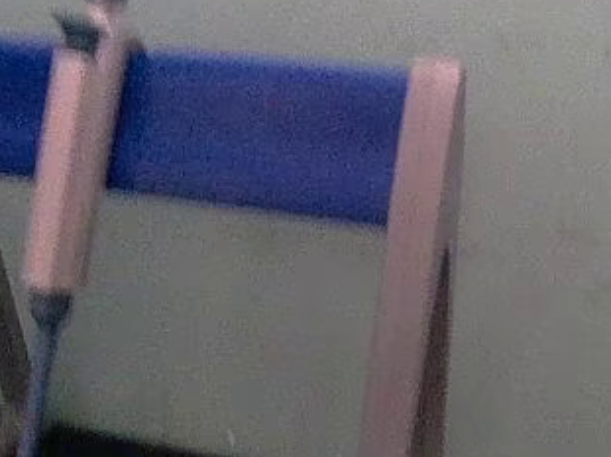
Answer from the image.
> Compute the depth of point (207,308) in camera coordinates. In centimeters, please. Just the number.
51.6
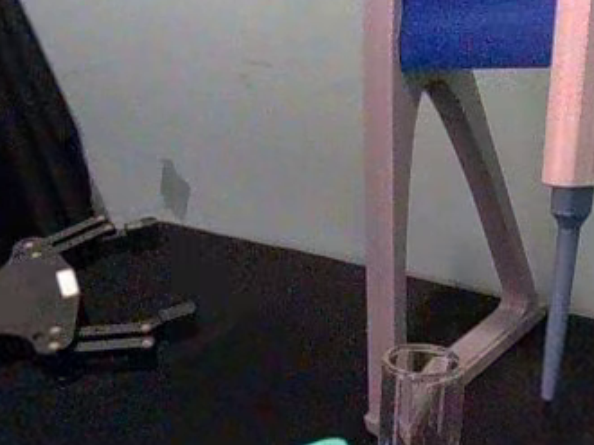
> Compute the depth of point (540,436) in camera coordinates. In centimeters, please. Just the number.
37.7
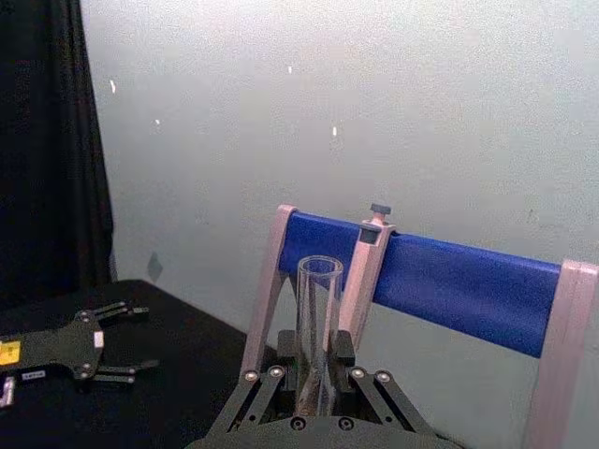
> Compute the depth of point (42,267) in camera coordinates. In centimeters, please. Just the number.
91.2
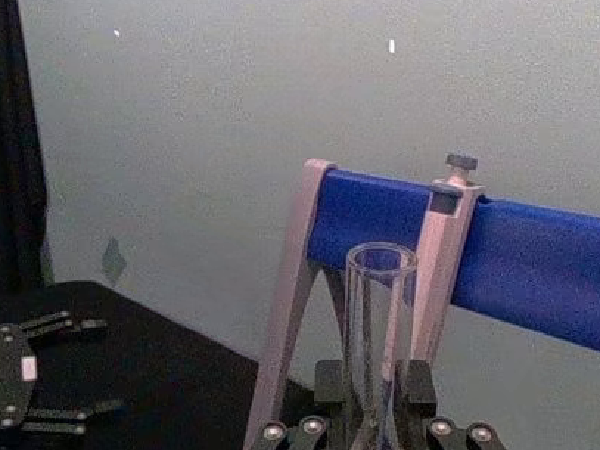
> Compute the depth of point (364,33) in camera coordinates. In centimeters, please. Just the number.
50.8
